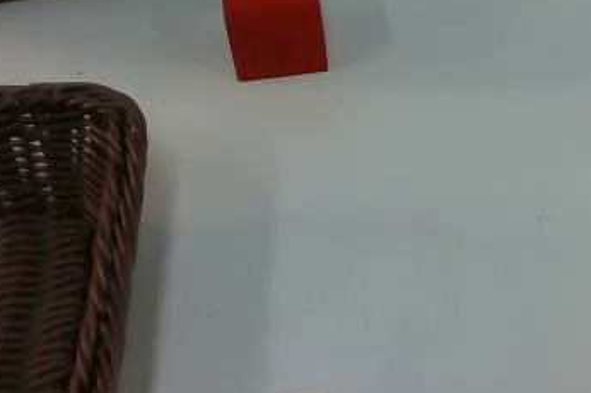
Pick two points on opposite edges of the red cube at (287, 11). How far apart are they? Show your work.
Real span ≈ 5.0 cm
Opposite edges: (224, 19), (322, 7)
Span in the image = √((322 − 224)² + (19 − 7)²) = 99 px
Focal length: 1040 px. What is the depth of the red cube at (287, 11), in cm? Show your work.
Distance from the camera = focal length × real span / span in the image = 1040 × 5.0 / 99 = 52.5 cm
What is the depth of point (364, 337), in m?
0.451
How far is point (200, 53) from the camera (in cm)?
57.4
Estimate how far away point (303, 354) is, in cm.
44.7
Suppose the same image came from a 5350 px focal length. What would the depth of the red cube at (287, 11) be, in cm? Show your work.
Distance from the camera = focal length × real span / span in the image = 5350 × 5.0 / 99 = 270.2 cm
